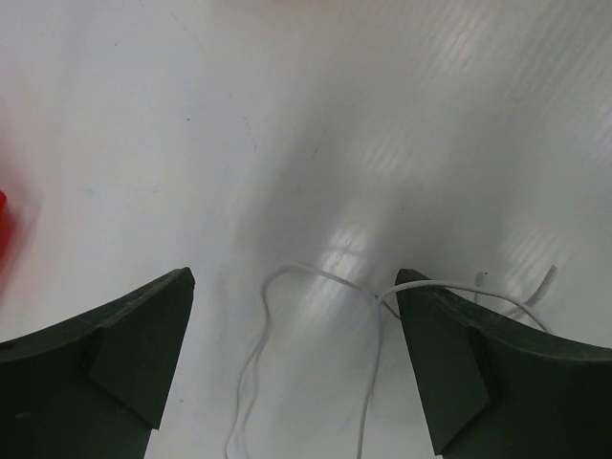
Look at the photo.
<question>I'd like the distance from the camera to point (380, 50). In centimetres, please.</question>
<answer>13.4 centimetres</answer>
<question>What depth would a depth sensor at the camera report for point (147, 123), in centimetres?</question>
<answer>17.5 centimetres</answer>
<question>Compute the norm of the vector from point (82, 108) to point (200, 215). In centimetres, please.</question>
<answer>8.4 centimetres</answer>
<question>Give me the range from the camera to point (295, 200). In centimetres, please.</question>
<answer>15.9 centimetres</answer>
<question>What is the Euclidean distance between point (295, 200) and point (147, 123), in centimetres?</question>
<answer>8.2 centimetres</answer>
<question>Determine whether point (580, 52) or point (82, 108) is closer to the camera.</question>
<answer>Point (580, 52)</answer>
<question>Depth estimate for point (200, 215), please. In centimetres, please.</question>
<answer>17.7 centimetres</answer>
